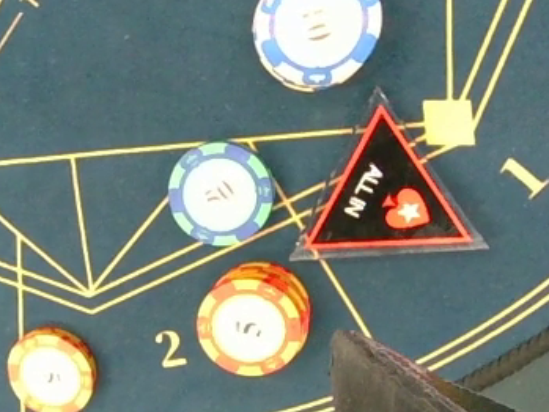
Q1. Find the distance between the chips located at 254,320 and the camera. No need to be exact. Say it as you would aloud.
A1. Ten inches.

Q2. Find the distance between pixel 365,214 and the camera. No need to be exact. Say it as you would aloud.
A2. Ten inches.

Q3. Give an estimate of the distance between pixel 236,183 and the chips located at 254,320. No need to be exact. Say it as you would aloud.
A3. Two inches.

Q4. What is the distance between the camera and pixel 236,183? No need to be exact. Say it as you would aloud.
A4. Ten inches.

Q5. Check if pixel 431,356 is closer to camera than pixel 277,52. Yes or no?
A5. No.

Q6. Let me know the depth of pixel 249,219. No need to be exact. Say it as you would aloud.
A6. Ten inches.

